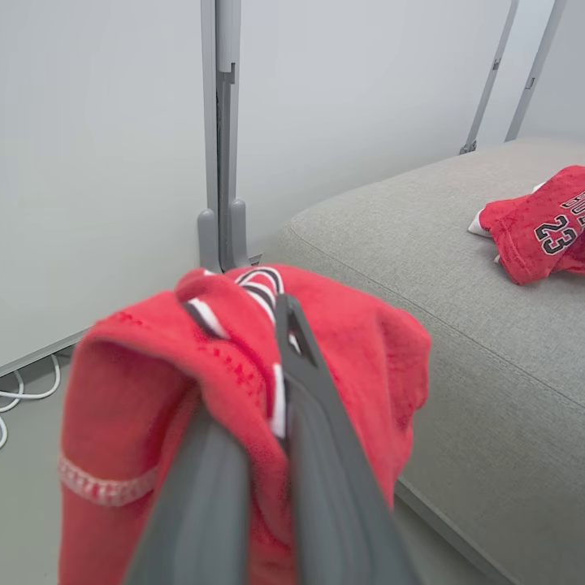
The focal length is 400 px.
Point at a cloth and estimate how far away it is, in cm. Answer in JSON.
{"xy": [565, 228], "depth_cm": 37.7}
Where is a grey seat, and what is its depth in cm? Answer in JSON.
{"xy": [517, 480], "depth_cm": 35.6}
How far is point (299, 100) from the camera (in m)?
0.825
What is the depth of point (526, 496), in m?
0.354
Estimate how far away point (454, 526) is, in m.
0.440
